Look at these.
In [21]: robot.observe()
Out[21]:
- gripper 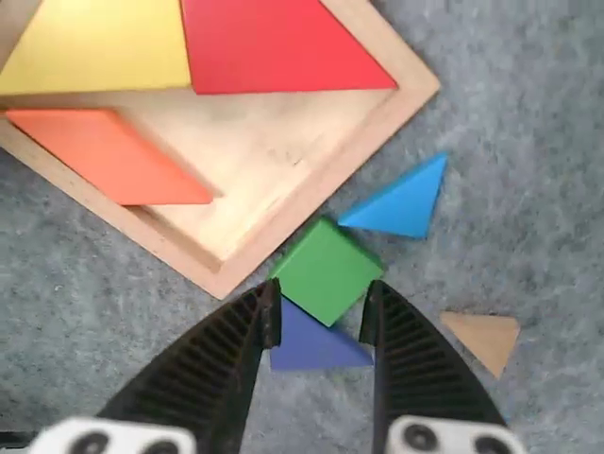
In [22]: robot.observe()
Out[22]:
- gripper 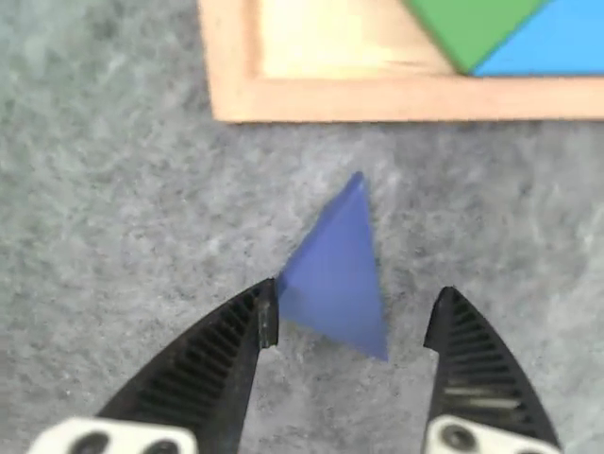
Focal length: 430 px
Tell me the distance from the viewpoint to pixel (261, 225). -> The depth is 0.127 m.
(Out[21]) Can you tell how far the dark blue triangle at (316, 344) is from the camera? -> Estimated at 0.194 m.
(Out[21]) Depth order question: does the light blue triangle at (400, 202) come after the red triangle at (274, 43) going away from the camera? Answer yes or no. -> Yes
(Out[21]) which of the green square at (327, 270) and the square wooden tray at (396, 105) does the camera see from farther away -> The green square is the farther one.
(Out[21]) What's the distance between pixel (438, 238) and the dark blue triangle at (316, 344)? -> Just about 0.071 m.
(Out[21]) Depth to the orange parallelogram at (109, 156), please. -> 0.161 m from the camera.
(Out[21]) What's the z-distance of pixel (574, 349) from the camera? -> About 0.208 m from the camera.
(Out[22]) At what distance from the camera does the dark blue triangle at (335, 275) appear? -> Its depth is about 0.121 m.
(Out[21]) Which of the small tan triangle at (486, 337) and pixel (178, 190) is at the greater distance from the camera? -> The small tan triangle at (486, 337) lies farther out.
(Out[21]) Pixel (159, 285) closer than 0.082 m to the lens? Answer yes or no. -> No
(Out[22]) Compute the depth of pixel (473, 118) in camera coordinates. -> Maybe 0.108 m.
